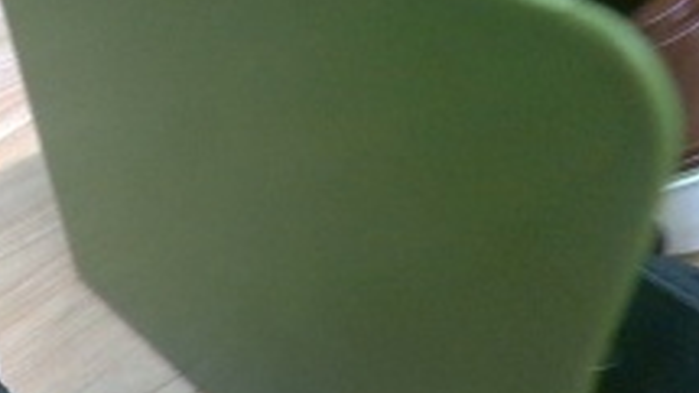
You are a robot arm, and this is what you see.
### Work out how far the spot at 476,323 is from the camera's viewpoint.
Roughly 9.5 cm

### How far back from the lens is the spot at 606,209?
Roughly 7.5 cm

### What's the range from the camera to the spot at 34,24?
Roughly 14.3 cm

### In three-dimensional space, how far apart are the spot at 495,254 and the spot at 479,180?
Roughly 1.0 cm

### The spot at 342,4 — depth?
Roughly 8.6 cm

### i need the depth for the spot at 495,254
Roughly 8.7 cm

